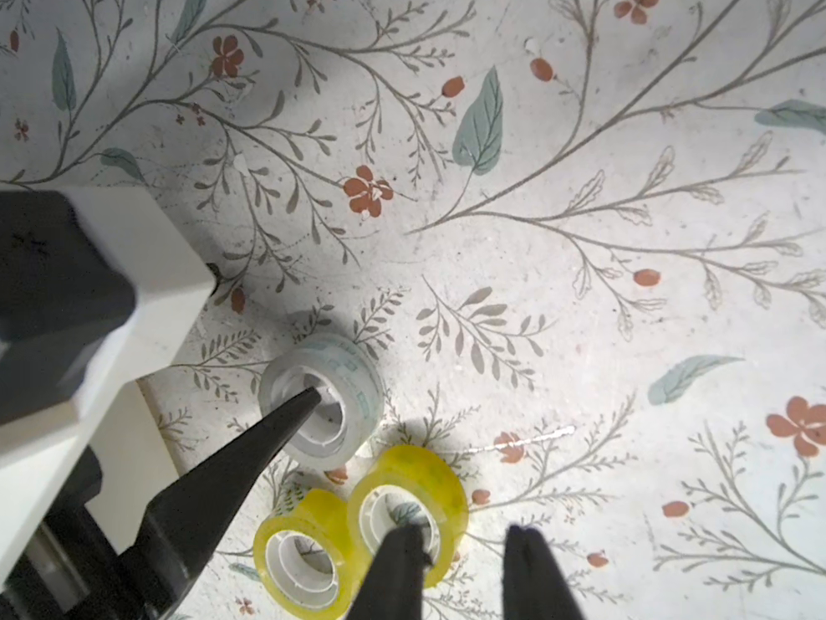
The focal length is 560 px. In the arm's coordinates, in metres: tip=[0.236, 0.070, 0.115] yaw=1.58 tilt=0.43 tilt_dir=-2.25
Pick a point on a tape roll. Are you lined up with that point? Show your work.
Tape roll: pixel (411, 489)
Spot straight below the gripper: (576, 330)
Error right in the picture ≈ -0.056 m
Error up in the picture ≈ -0.059 m
Picture right, in the arm's axes = (cos(yaw), sin(yaw)) = (cos(1.58), sin(1.58)) = (-0.009, 1.000)
Picture up, in the arm's axes = (-sin(yaw), cos(yaw)) = (-1.000, -0.009)
Move = error right × picture right + error up × picture up = -0.056 × (-0.009, 1.000) + (-0.059) × (-1.000, -0.009) = (0.060, -0.055) m
Target = tip + move = (0.236, 0.070) + (0.060, -0.055) = (0.296, 0.015) m
Length of the move = √(0.060² + (-0.055)²) = 0.081 m
Lined up (within 0.02 m)? 0.081 ≥ 0.02, so no
